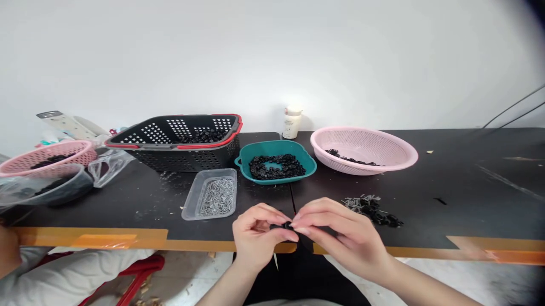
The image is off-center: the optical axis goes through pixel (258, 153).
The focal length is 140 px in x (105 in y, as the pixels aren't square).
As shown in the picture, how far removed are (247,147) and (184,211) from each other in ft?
0.976

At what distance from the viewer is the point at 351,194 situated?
0.463 metres

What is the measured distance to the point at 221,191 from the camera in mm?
397

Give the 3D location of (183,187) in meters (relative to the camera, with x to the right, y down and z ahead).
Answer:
(-0.243, 0.145, 0.437)

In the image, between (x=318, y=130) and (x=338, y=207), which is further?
(x=318, y=130)

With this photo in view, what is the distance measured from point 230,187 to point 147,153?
277mm

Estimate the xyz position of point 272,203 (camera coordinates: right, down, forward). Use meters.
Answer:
(0.037, 0.179, 0.362)

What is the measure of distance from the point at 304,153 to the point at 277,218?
0.311 metres

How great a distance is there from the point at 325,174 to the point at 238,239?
0.382 meters

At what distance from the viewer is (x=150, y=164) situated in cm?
44.7

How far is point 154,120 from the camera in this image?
0.512 meters

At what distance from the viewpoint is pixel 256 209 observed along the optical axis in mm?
177

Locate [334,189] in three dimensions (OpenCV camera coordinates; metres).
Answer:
(0.259, 0.166, 0.465)

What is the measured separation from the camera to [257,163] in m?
0.489

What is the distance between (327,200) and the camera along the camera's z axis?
172 mm

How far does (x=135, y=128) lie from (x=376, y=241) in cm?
65.0

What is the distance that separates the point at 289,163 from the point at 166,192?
40.5 centimetres

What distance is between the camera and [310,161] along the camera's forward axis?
393mm

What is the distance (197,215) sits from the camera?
329 mm
